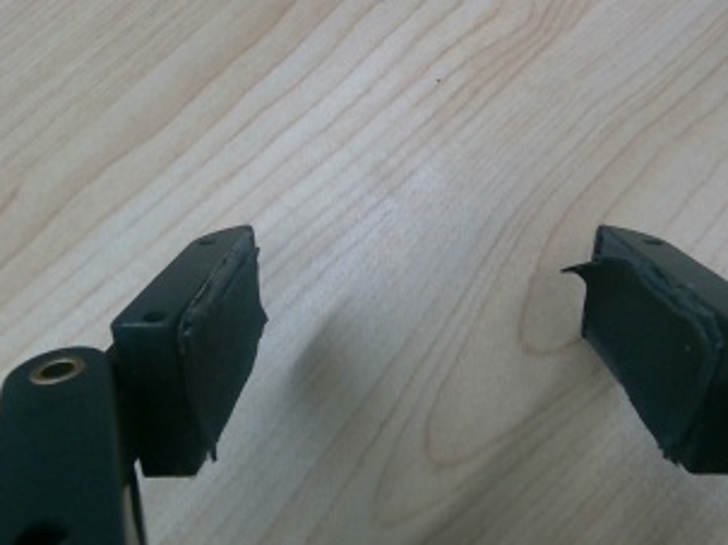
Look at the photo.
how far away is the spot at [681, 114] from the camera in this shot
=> That's 4.7 in.
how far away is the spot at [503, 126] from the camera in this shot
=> That's 5.0 in.
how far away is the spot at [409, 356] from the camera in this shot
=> That's 4.4 in.
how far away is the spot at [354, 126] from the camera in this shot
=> That's 5.3 in.
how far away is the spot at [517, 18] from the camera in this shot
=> That's 5.4 in.
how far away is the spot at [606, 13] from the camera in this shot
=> That's 5.2 in.
